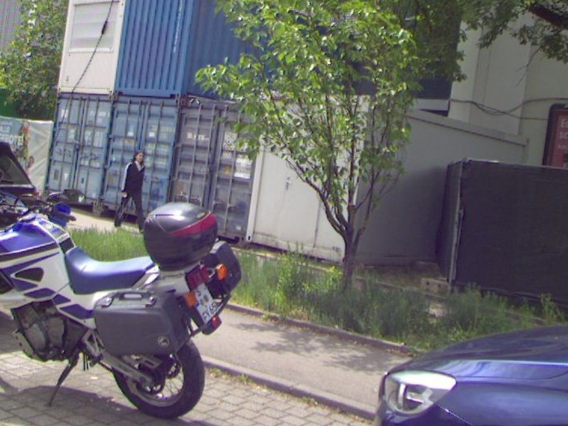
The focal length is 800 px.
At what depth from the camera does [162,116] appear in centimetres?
1740

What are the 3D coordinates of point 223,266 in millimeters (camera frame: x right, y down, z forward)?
(-369, 305, 4826)

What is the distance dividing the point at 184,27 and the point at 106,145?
347cm

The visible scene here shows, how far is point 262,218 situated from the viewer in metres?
15.2

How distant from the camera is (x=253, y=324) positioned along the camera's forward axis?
7839 millimetres

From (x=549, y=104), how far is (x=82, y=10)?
45.5 ft

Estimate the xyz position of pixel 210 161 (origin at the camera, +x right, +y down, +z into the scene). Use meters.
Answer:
(-1.52, -1.02, 16.30)

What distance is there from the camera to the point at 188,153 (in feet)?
54.9

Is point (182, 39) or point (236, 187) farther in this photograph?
point (182, 39)

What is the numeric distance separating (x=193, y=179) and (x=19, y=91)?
10503 millimetres

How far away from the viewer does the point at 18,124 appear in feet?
69.9

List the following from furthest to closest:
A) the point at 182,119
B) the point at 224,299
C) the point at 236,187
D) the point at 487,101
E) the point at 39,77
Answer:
the point at 487,101 > the point at 39,77 > the point at 182,119 > the point at 236,187 > the point at 224,299

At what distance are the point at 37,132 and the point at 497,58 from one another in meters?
13.1

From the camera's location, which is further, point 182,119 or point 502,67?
point 502,67

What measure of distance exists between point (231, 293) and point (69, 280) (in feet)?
3.23

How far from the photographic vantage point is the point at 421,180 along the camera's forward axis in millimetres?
15229

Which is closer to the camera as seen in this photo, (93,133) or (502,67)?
(93,133)

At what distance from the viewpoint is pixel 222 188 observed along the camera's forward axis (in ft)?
52.5

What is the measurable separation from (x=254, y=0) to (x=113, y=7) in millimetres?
11725

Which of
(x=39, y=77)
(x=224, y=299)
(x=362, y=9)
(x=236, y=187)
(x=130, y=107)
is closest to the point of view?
(x=224, y=299)

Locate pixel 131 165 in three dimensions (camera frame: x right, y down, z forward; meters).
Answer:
(-3.12, -0.92, 16.05)

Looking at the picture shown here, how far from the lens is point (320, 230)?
1430 cm

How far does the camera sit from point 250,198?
15490 millimetres
